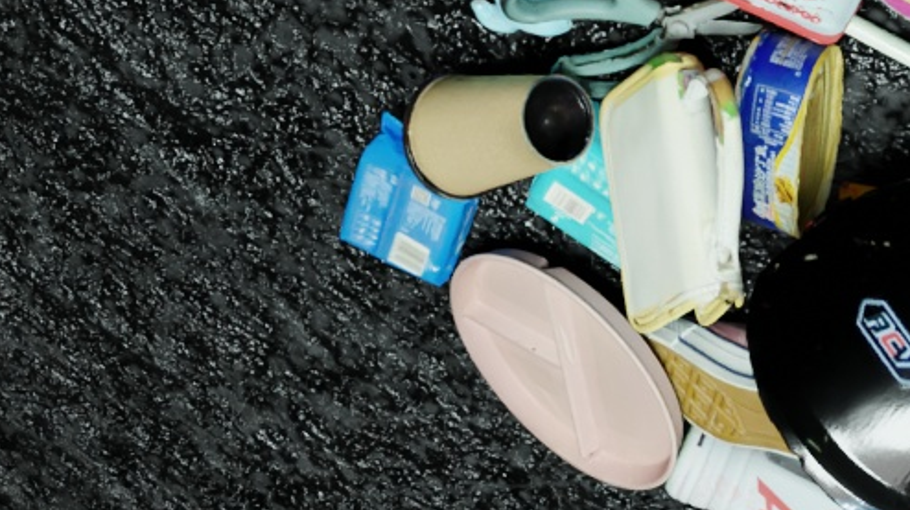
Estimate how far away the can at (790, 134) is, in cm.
108.3
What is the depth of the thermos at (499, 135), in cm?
116.1
